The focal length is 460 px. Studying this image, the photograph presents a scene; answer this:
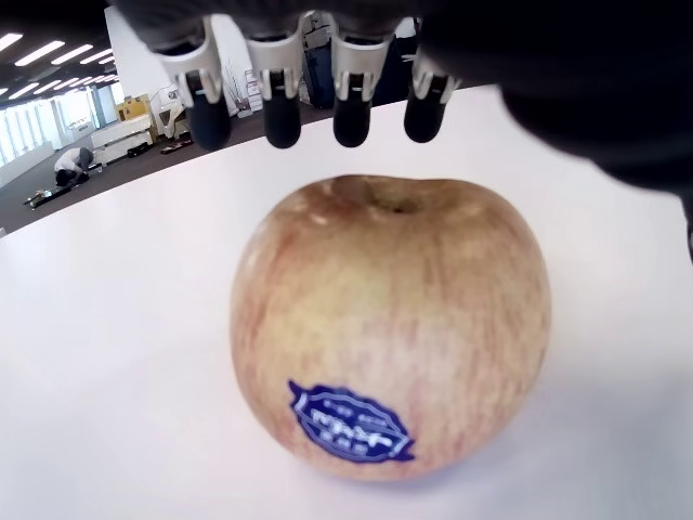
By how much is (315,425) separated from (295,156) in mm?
408

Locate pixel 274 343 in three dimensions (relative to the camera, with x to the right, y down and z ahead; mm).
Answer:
(-16, 19, 104)

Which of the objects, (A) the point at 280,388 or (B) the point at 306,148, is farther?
(B) the point at 306,148

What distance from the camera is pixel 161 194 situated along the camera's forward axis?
0.478 m

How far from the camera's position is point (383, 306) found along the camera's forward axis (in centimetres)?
9.5

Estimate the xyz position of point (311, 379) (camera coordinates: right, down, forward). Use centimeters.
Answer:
(-0.7, 2.6, 9.8)

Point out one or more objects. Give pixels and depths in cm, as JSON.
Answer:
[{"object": "blue sticker", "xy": [350, 419], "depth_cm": 9.7}, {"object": "pale red apple", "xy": [390, 325], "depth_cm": 9.4}]

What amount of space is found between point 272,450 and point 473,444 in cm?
7.9

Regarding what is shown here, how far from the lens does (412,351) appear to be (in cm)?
9.3

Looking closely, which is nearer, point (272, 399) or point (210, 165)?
point (272, 399)

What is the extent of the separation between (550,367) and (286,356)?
110mm

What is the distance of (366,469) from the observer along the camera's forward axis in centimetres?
10.3

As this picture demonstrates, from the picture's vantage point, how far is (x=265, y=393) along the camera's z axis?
0.352 ft

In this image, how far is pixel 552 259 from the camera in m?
0.217

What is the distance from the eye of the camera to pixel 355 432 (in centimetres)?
9.7

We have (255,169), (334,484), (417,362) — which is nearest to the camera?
(417,362)

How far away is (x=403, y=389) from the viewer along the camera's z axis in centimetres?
9.4
